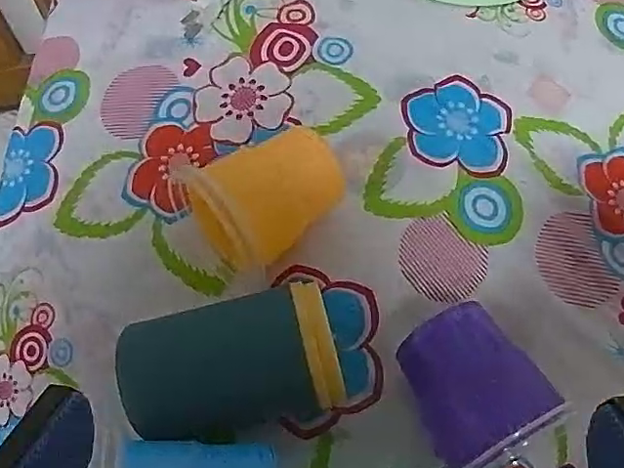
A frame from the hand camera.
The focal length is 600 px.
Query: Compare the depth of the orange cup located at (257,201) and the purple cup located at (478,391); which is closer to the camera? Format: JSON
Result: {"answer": "purple cup"}
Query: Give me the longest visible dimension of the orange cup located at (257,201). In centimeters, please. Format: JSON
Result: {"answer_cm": 8.9}
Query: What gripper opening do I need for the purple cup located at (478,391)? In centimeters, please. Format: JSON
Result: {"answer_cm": 6.0}
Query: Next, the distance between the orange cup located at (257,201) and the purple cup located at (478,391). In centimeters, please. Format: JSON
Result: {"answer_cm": 14.7}
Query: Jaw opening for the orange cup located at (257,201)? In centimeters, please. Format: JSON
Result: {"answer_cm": 6.1}
